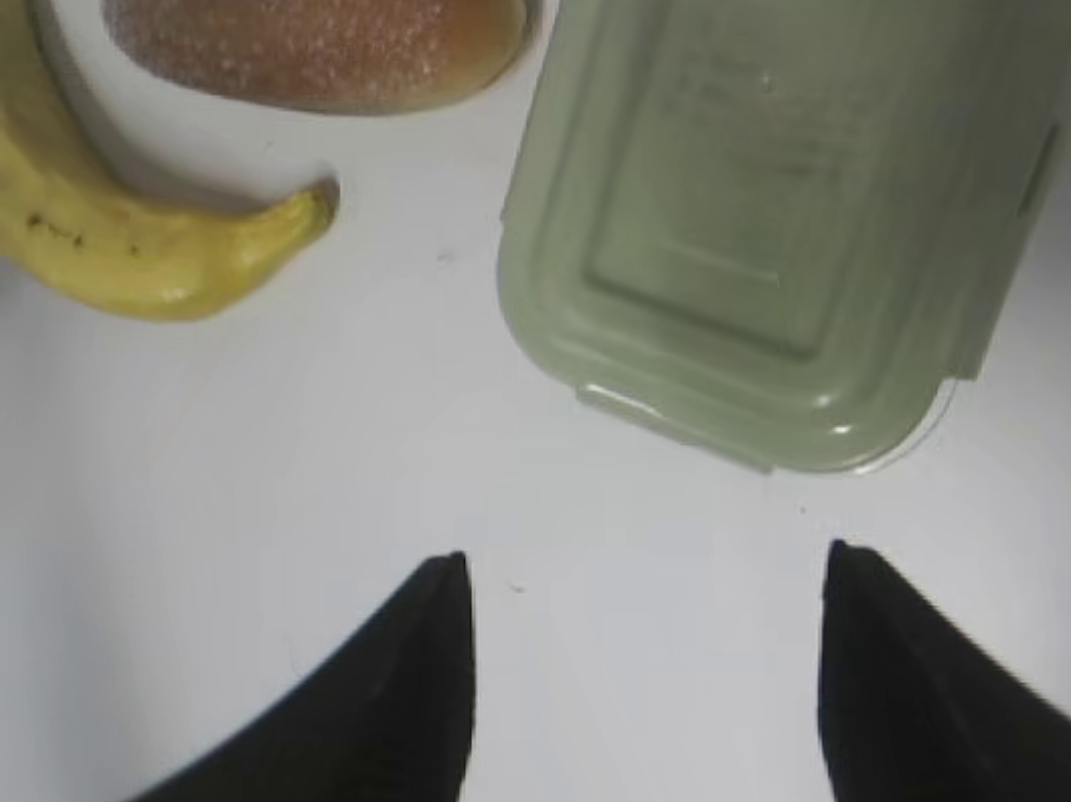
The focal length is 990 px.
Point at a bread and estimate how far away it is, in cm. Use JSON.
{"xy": [324, 33], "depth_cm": 24.1}
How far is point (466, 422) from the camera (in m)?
0.30
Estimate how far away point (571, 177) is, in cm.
21.7
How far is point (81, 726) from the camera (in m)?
0.36
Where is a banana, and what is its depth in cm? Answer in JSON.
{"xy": [142, 237], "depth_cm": 29.4}
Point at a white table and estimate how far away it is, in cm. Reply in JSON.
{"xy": [243, 491], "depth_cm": 32.9}
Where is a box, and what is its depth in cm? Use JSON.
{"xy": [808, 207], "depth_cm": 20.2}
